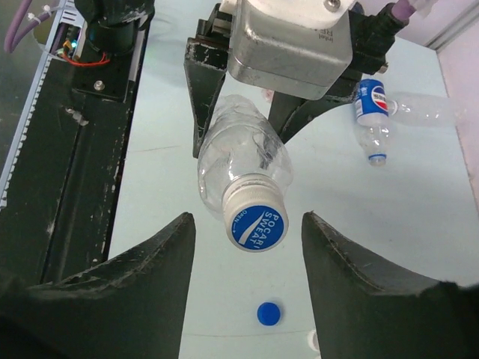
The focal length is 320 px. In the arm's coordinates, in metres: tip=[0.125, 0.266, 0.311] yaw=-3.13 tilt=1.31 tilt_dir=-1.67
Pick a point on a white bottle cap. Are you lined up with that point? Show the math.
White bottle cap: at (254, 209)
Going straight down, the gripper lands at: (247, 218)
Offset right in the image ≈ -0.002 m
Offset up in the image ≈ 0.001 m
Image right, in the arm's axes = (cos(yaw), sin(yaw)) = (cos(-3.13), sin(-3.13)) = (-1.000, -0.012)
Image up, in the arm's axes = (-sin(yaw), cos(yaw)) = (0.012, -1.000)
Move = offset right × image right + offset up × image up = -0.002 × (-1.000, -0.012) + 0.001 × (0.012, -1.000) = (0.002, -0.001) m
Goal = tip + move = (0.125, 0.266) + (0.002, -0.001) = (0.127, 0.265) m
Length of the move = √(0.002² + (-0.001)²) = 0.002 m
Lined up (within 0.02 m)? 0.002 < 0.02, so yes
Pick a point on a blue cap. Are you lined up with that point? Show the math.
Blue cap: at (269, 312)
Going straight down, the gripper lands at: (247, 218)
Offset right in the image ≈ 0.140 m
Offset up in the image ≈ -0.038 m
Image right, in the arm's axes = (cos(yaw), sin(yaw)) = (cos(-3.13), sin(-3.13)) = (-1.000, -0.012)
Image up, in the arm's axes = (-sin(yaw), cos(yaw)) = (0.012, -1.000)
Move = offset right × image right + offset up × image up = 0.140 × (-1.000, -0.012) + (-0.038) × (0.012, -1.000) = (-0.140, 0.036) m
Goal = tip + move = (0.125, 0.266) + (-0.140, 0.036) = (-0.015, 0.302) m
Length of the move = √((-0.140)² + 0.036²) = 0.145 m
Lined up (within 0.02 m)? 0.145 ≥ 0.02, so no
